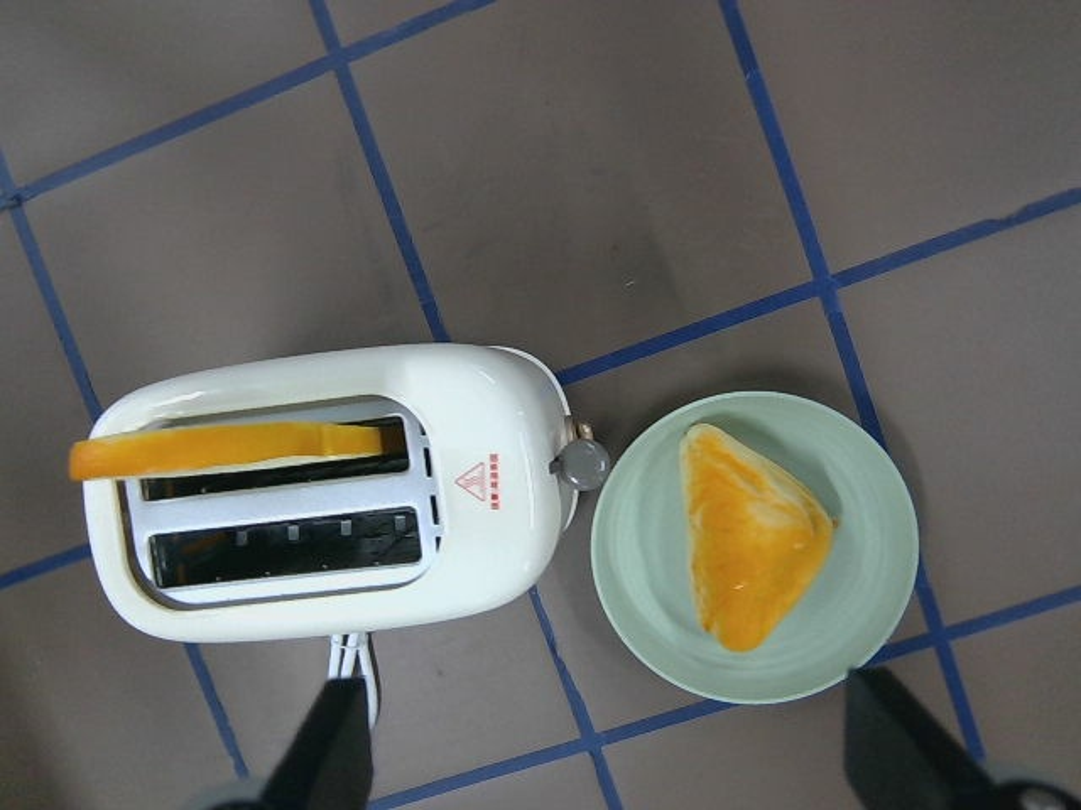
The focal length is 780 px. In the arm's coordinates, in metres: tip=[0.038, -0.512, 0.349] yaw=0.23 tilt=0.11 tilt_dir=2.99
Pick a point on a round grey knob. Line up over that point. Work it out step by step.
Round grey knob: at (583, 464)
Where the gripper would land: (618, 470)
Offset right in the picture: about -0.015 m
Offset up in the picture: about 0.019 m
Picture right, in the arm's axes = (cos(yaw), sin(yaw)) = (cos(0.23), sin(0.23)) = (0.974, 0.228)
Picture up, in the arm's axes = (-sin(yaw), cos(yaw)) = (-0.228, 0.974)
Move = offset right * picture right + offset up * picture up = -0.015 * (0.974, 0.228) + 0.019 * (-0.228, 0.974) = (-0.019, 0.015) m
Goal = tip + move = (0.038, -0.512) + (-0.019, 0.015) = (0.019, -0.497) m
Length of the move = sqrt((-0.019)^2 + 0.015^2) = 0.024 m
Lined up before moving (within 0.02 m)? 0.024 >= 0.02, so no
